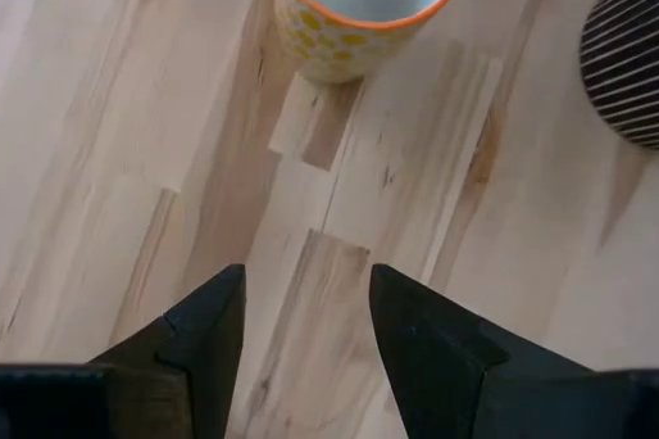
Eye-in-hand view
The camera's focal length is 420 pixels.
to point at the striped pot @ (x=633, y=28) how must the gripper move in left right and up down
[1] right by 20.2 cm, then up by 7.4 cm
[2] left by 20.2 cm, then up by 7.4 cm
[3] left by 20.2 cm, then down by 7.4 cm
[4] right by 20.2 cm, then down by 7.4 cm
Answer: [1] right by 20.2 cm, then up by 7.4 cm
How much approach distance remains between the fingertips and the striped pot?
[1] 9.0 cm
[2] 17.1 cm
Answer: [2] 17.1 cm
Estimate the left/right move needed to align the gripper with the orange-rimmed mug.
Answer: Right by 1.0 cm.
Would the orange-rimmed mug remain out ahead of the end effector after it moves 4 cm forward?
[1] Yes
[2] No
Answer: [1] Yes
If I want the jaws centered on the orange-rimmed mug vertically in the wrist view, how far up or down do I go?
[1] down by 7.4 cm
[2] up by 7.4 cm
Answer: [2] up by 7.4 cm
